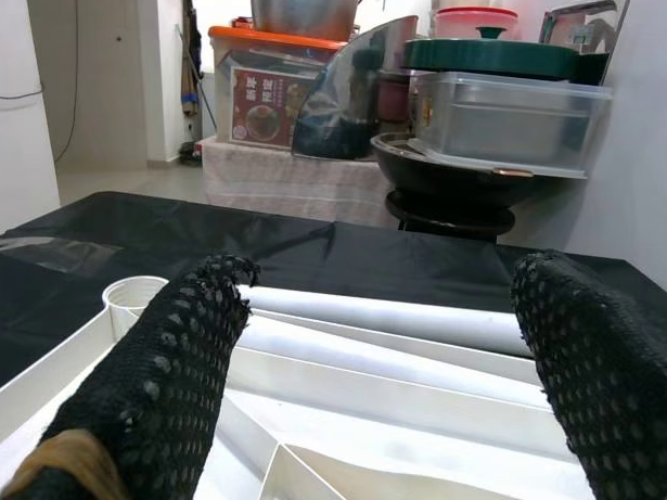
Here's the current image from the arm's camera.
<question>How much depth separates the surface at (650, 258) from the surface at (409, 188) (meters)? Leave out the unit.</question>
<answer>0.261</answer>
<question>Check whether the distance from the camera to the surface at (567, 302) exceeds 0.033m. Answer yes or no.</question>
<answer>yes</answer>
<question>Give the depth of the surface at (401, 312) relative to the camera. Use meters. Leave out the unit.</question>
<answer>0.376</answer>
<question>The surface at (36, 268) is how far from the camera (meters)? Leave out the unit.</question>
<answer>0.436</answer>
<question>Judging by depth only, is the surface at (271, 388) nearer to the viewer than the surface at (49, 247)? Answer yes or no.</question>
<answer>yes</answer>
